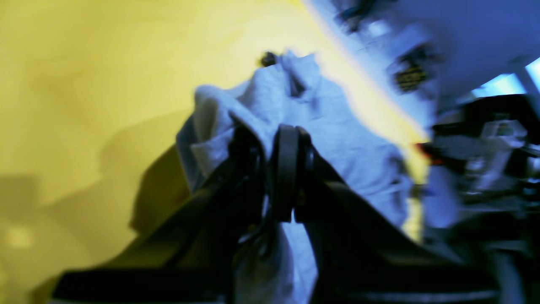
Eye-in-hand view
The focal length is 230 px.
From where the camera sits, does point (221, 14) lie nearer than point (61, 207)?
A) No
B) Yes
A
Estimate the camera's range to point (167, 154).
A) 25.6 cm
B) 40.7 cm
A
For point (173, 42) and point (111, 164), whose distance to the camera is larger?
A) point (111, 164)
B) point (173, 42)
B
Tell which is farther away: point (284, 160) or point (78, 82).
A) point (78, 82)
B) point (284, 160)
A
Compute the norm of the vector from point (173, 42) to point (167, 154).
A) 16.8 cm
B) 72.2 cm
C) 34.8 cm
A
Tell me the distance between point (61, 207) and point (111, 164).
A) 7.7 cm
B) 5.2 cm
B
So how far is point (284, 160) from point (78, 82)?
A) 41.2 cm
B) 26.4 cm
B
